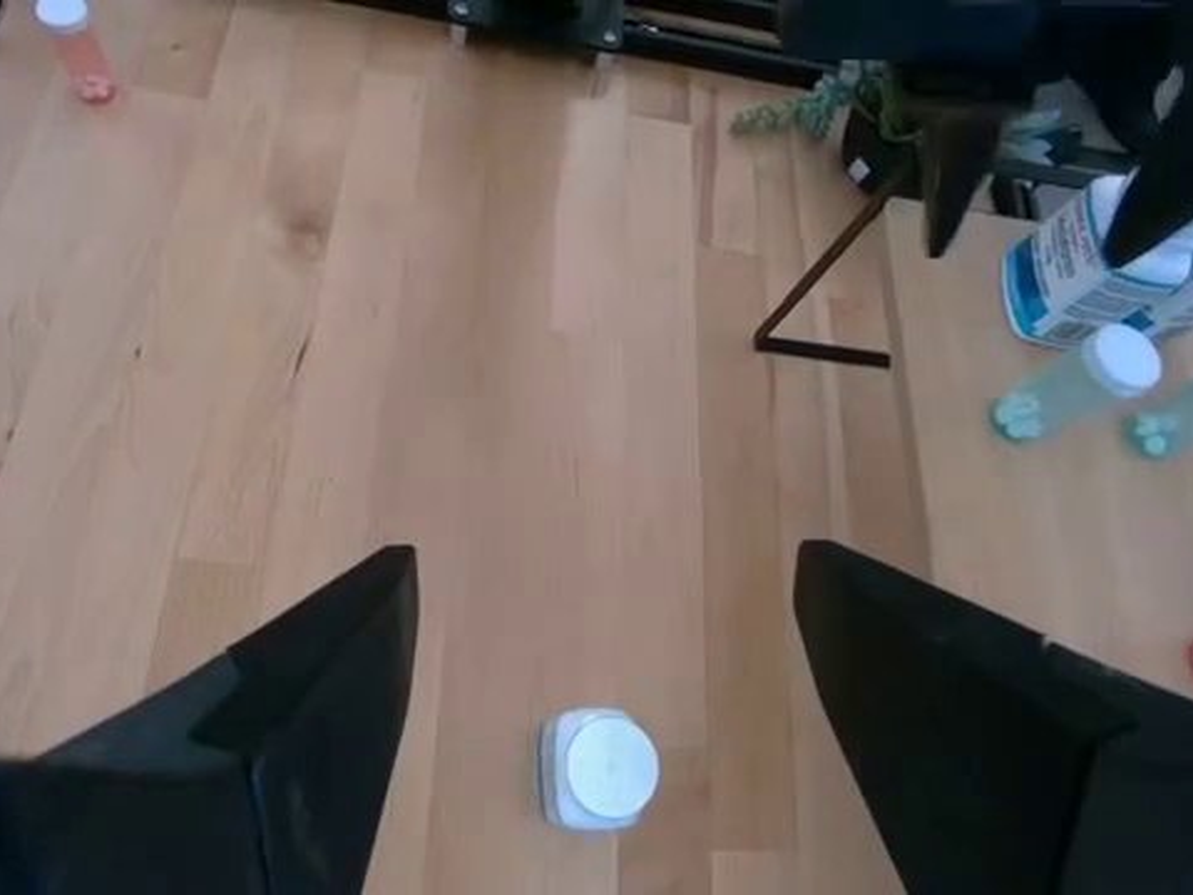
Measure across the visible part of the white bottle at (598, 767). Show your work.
True size ≈ 4.7 cm
Edges: (598, 709), (598, 831)
Size in pixels = 831 - 709 = 122 px
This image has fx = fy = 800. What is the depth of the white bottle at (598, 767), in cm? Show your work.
Depth = focal length × true size / size in pixels = 800 × 4.7 / 122 = 30.8 cm
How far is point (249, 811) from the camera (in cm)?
5.7
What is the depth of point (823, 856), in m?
0.404
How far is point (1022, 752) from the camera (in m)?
0.066
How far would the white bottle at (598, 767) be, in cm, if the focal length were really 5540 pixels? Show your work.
Depth = focal length × true size / size in pixels = 5540 × 4.7 / 122 = 213.4 cm
